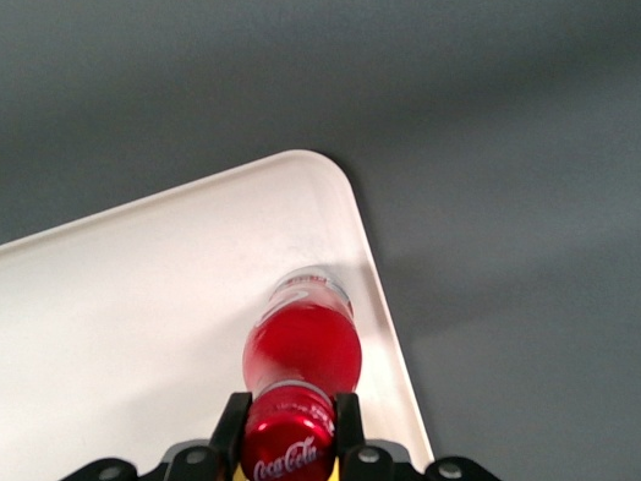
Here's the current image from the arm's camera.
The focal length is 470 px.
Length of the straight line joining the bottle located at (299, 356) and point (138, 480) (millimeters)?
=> 68mm
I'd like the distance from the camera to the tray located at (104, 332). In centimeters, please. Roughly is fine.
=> 31cm
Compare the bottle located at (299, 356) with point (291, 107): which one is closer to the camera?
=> The bottle located at (299, 356)
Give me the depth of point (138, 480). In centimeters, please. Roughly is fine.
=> 10cm
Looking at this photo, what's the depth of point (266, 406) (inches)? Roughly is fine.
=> 5in
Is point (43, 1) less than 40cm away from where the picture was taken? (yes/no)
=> Yes
